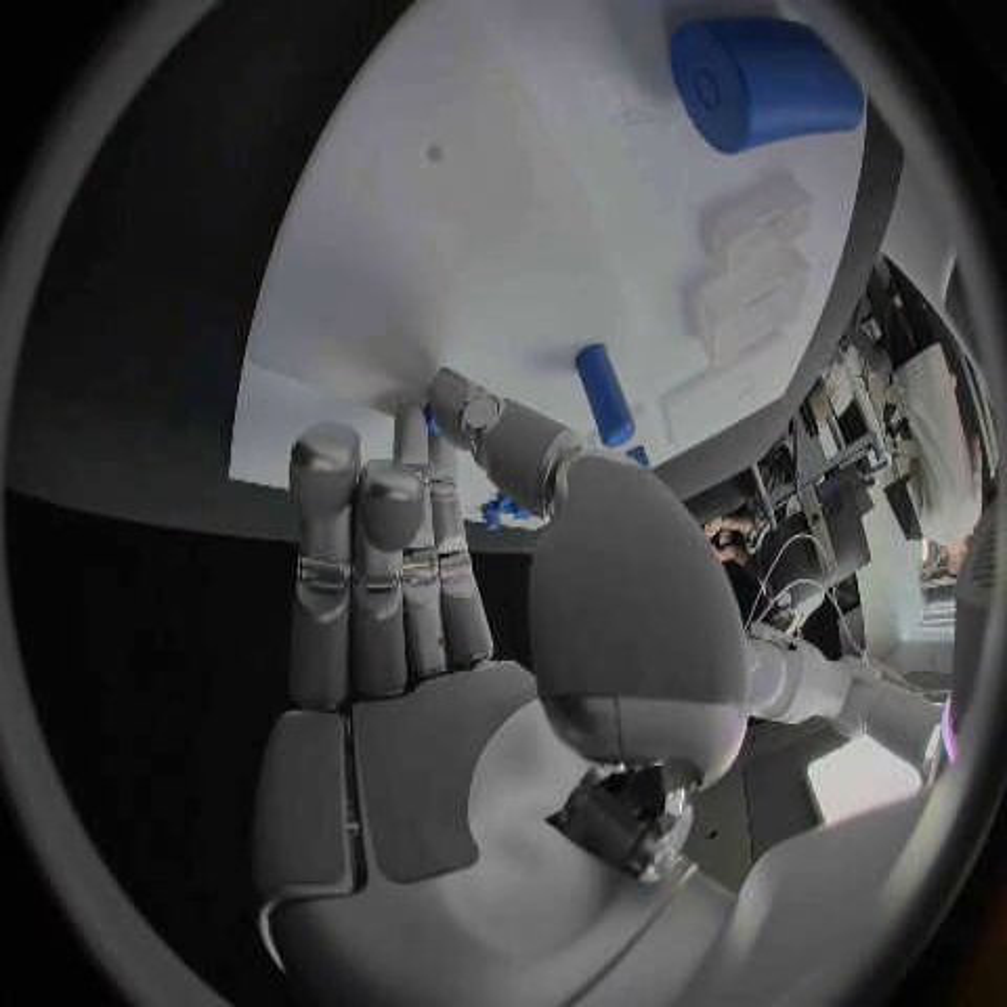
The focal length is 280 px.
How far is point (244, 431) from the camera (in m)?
0.114
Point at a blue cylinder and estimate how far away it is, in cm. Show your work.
Pixel: (613, 420)
Endpoints: (589, 346), (621, 443)
Size in pixels = √((621 - 589)² + (443 - 346)²) = 102 px
Actual size ≈ 4.1 cm
Distance from the camera = focal length · actual size / size in pixels = 280 · 4.1 / 102 = 11.3 cm
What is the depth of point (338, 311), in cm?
8.2
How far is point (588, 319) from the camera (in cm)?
11.7
